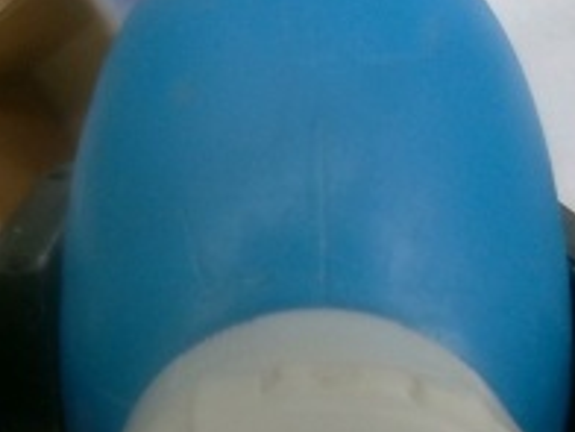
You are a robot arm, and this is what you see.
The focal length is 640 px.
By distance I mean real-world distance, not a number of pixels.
* **Euclidean distance the point at [312, 142] to the point at [547, 427]:** 4.5 cm
* **the blue bottle near [315, 171] observed depth:** 7.2 cm
* **the point at [16, 189] depth (from camera):** 29.8 cm
* **the point at [532, 74] distance from viewpoint:** 40.9 cm
